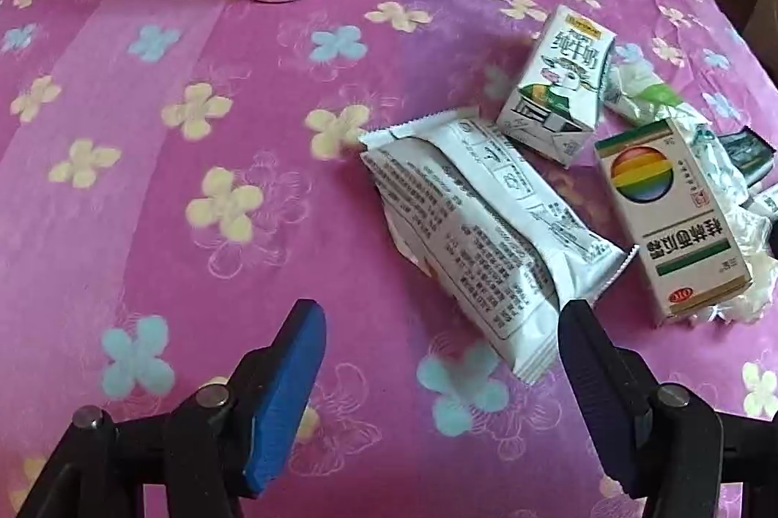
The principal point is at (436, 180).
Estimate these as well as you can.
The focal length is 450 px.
Operator: position of the white snack wrapper wrt camera, x forward, y right, z up, units centimetres?
Robot: (18.3, 1.8, -1.3)
